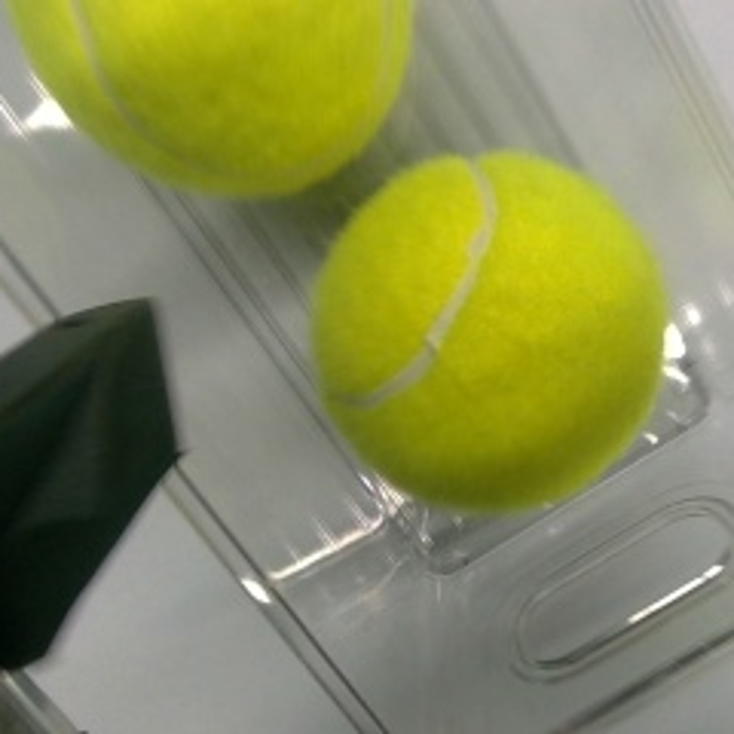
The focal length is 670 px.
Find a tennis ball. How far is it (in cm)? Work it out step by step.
Pixel: (237, 93)
Opposite edges: (56, 97), (392, 97)
Span in the image = 392 - 56 = 336 px
True span ≈ 5.3 cm
Depth = focal length * true span / span in the image = 670 * 5.3 / 336 = 10.6 cm
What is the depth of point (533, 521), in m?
0.189
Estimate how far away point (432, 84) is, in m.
0.162
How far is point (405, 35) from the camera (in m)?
0.116
